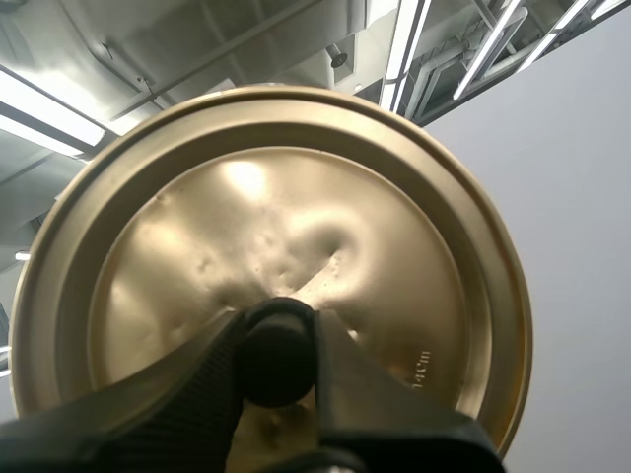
<question>Which is closer to where the photo was taken from, the surface at [280, 62] or the surface at [555, 312]?</question>
<answer>The surface at [555, 312].</answer>
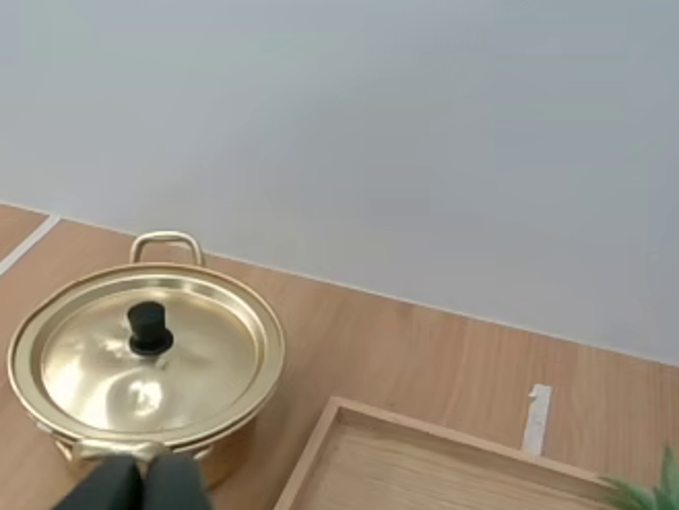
<question>Which is closer to where the photo was taken from, the surface at [376, 327] or the surface at [124, 405]?</question>
<answer>The surface at [124, 405].</answer>
